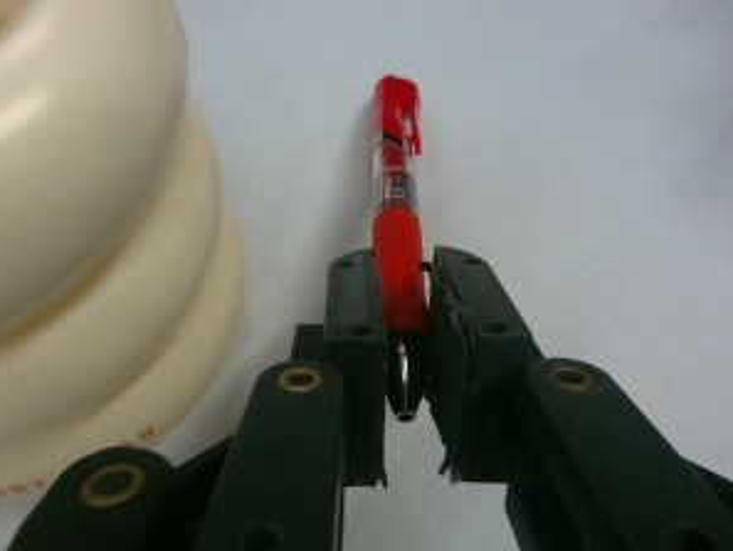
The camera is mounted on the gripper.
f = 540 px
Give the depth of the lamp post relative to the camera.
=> not in frame
Find a pen and give the pixel.
=> (398, 245)
